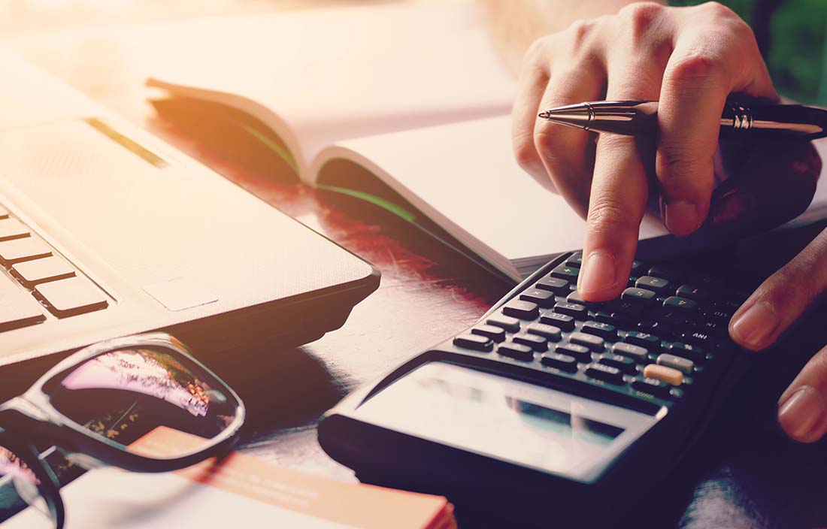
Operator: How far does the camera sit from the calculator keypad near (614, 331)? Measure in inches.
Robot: The depth is 13.5 in.
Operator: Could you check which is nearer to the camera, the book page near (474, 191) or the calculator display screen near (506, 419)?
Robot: It looks like the calculator display screen is nearer.
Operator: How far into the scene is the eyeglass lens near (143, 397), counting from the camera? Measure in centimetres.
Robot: The eyeglass lens near (143, 397) sits about 32.1 cm away.
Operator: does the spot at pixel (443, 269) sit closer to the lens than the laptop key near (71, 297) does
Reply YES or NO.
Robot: NO
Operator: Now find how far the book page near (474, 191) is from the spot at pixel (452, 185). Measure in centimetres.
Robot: They're about 0.9 cm apart.
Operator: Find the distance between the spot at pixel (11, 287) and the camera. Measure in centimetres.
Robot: It's roughly 34.2 cm from the lens.
